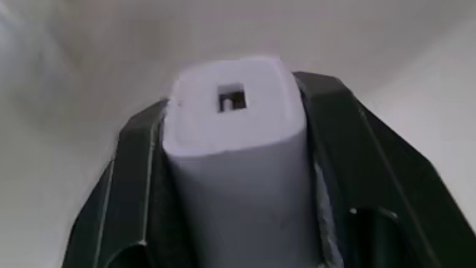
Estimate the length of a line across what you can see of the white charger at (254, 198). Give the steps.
Physical size: about 2.0 cm
Endpoints: (183, 209), (313, 189)
Apparent size = sqrt((313 - 183)^2 + (209 - 189)^2) = 132 px
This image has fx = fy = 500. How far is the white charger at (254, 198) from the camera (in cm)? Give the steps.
Depth = focal length * physical size / apparent size = 500 * 2.0 / 132 = 7.6 cm
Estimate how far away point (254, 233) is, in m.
0.08
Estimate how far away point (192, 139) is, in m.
0.07
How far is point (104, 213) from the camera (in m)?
0.07
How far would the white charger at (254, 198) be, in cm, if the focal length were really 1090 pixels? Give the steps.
Depth = focal length * physical size / apparent size = 1090 * 2.0 / 132 = 16.5 cm
